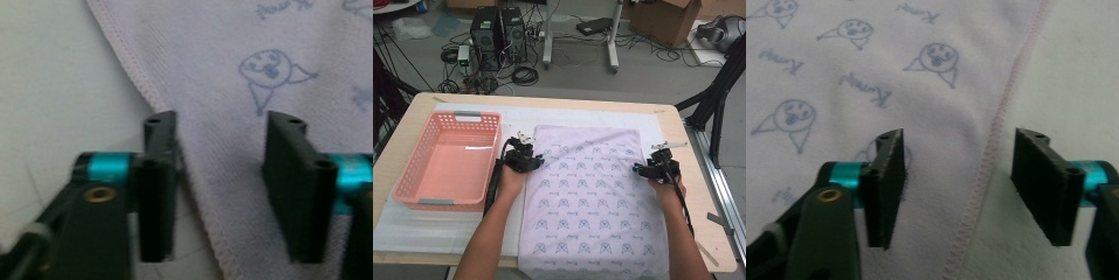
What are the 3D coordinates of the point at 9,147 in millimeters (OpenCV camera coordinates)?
(-59, 2, 112)

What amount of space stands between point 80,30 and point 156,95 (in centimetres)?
5.7

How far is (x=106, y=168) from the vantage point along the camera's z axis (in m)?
0.078

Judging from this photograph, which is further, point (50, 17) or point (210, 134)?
point (50, 17)

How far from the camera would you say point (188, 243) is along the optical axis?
0.097 meters

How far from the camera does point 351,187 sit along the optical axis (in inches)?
2.91

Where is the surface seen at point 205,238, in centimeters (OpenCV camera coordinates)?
(0.5, 2.6, 9.0)

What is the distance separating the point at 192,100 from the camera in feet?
0.344

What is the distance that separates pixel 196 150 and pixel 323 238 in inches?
1.56

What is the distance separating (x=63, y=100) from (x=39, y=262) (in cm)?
7.1

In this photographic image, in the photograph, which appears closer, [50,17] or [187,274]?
[187,274]

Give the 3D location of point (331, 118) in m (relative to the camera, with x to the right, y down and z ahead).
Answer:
(0.043, -0.006, 0.100)

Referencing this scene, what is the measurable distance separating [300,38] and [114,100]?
7.3cm

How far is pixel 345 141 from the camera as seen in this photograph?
98mm

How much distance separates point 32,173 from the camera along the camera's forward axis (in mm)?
108

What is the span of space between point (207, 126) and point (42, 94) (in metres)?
0.064

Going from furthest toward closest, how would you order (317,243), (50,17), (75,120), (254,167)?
(50,17) > (75,120) > (254,167) > (317,243)

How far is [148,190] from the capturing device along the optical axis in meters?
0.073

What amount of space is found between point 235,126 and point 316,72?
0.036 metres

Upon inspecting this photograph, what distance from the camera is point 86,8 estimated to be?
0.142 metres

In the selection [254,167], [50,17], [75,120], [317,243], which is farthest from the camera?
[50,17]

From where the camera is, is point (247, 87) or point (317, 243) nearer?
point (317, 243)

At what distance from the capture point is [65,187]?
0.076m
